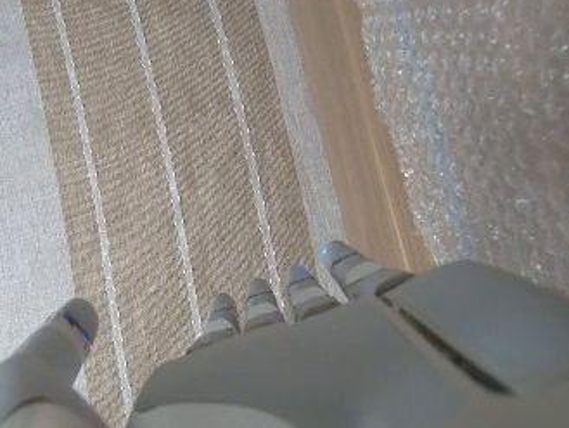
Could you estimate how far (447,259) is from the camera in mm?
271

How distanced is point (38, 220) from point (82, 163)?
0.10 m

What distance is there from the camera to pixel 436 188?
0.26m

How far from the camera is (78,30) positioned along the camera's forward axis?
0.51 m

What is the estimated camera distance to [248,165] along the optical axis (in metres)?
0.51

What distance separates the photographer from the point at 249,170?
513 millimetres

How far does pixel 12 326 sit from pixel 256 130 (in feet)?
1.39

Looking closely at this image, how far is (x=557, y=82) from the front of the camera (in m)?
0.16

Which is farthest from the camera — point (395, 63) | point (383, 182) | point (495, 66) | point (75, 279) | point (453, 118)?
point (75, 279)

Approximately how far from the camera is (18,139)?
1.604 ft

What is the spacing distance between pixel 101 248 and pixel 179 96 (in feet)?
0.73

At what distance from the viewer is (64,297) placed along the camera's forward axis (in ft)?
1.55

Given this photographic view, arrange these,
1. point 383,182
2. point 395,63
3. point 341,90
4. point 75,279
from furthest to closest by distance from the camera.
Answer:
point 75,279 > point 341,90 > point 383,182 > point 395,63

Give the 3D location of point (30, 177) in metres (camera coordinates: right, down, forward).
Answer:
(-0.363, -0.050, 0.485)

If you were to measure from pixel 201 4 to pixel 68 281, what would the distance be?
401 millimetres

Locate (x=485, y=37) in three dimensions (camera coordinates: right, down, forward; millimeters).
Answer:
(80, -68, 192)

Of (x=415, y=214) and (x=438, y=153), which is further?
(x=415, y=214)

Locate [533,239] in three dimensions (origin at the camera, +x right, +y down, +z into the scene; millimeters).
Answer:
(100, 11, 194)

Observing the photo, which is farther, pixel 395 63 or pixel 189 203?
pixel 189 203

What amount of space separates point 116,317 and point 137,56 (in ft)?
1.11

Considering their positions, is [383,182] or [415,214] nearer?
[415,214]

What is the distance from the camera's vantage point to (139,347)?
0.48 metres

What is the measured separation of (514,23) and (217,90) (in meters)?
0.40
